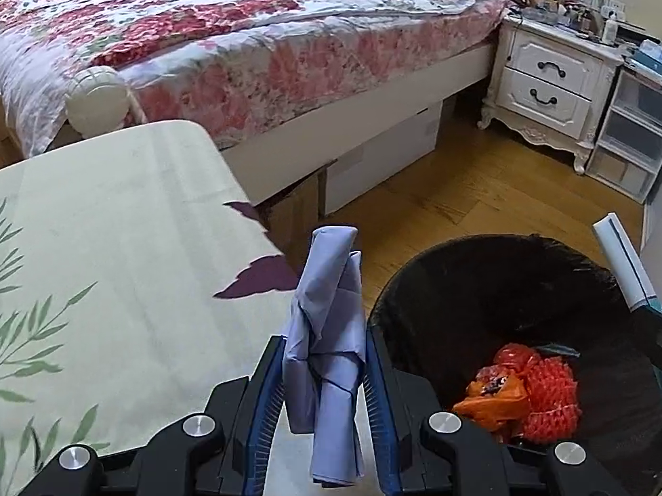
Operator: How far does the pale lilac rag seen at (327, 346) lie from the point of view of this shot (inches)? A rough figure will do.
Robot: about 4in
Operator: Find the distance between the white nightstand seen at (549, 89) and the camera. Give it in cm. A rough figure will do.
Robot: about 142cm
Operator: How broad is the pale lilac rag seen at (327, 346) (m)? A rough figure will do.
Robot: about 0.02m
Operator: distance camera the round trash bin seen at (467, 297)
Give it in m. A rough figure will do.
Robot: about 0.36m
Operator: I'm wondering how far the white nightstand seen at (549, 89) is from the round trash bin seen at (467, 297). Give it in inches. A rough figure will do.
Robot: about 59in
